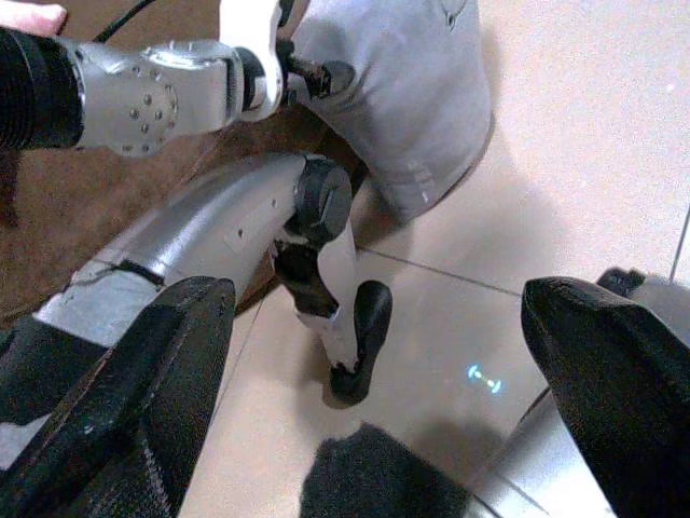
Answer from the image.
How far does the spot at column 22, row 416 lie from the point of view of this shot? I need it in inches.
Around 8 inches.
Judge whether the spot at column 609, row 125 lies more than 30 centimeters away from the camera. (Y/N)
Y
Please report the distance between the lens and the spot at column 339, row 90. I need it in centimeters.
The depth is 42 centimeters.
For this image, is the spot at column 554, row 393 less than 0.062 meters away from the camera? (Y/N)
N
